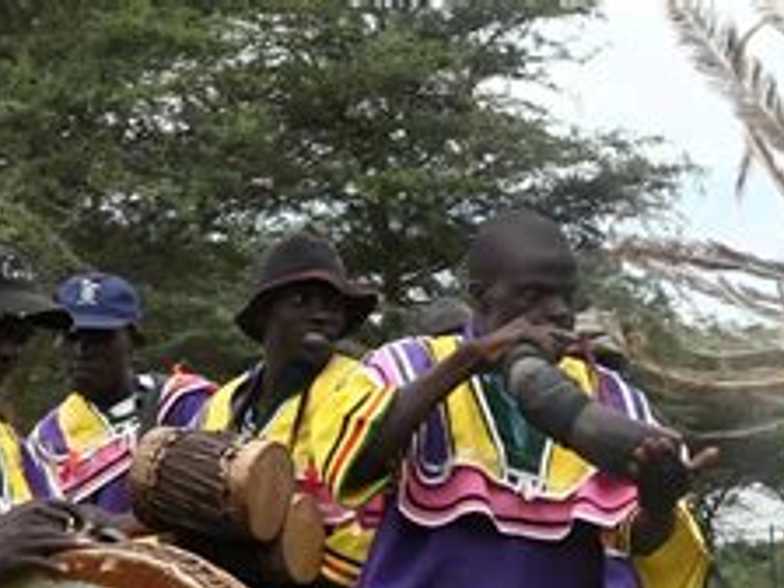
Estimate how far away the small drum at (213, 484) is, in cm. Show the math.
Edges: (129, 470), (294, 498)
Physical size ~ 39.4 cm
Apparent size = sqrt((294 - 129)**2 + (498 - 470)**2) = 167 px
Focal length ~ 2360 px
Distance from the camera = focal length * physical size / apparent size = 2360 * 39.4 / 167 = 556.8 cm
